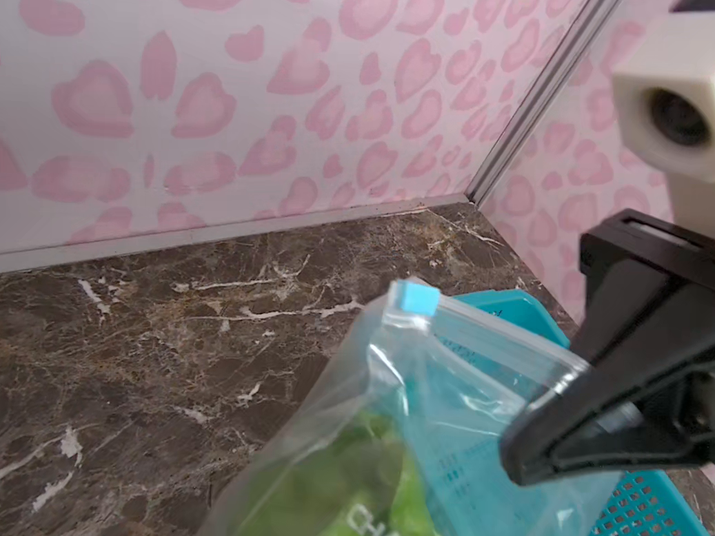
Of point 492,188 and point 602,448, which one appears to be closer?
point 602,448

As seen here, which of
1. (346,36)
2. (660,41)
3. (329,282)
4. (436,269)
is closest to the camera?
(660,41)

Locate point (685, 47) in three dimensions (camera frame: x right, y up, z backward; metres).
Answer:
(0.077, 0.048, -0.106)

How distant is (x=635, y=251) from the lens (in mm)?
161

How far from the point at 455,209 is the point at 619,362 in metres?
0.69

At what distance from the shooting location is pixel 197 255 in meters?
0.51

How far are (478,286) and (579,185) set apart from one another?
269mm

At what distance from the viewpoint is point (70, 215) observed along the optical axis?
0.46m

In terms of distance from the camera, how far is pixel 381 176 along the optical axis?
2.304 feet

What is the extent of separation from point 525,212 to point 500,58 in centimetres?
27.6

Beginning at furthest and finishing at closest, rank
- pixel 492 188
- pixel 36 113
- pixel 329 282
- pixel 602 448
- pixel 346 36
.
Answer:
pixel 492 188, pixel 329 282, pixel 346 36, pixel 36 113, pixel 602 448

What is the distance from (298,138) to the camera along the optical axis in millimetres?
558

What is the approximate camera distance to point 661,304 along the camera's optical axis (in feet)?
0.48

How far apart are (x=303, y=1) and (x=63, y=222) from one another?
0.942 ft

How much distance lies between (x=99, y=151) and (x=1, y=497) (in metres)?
0.26

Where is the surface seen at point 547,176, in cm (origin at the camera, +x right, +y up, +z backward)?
(34.0, 14.9, -81.0)

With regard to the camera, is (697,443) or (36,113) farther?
(36,113)

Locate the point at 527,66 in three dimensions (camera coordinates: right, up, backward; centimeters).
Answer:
(26.5, 28.8, -72.5)

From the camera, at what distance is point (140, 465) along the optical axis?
0.35 meters

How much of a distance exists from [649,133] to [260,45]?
40.2 centimetres

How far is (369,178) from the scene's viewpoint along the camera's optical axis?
2.261 ft

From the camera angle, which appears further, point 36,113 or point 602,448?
point 36,113

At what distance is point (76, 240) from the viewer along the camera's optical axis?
48.3cm
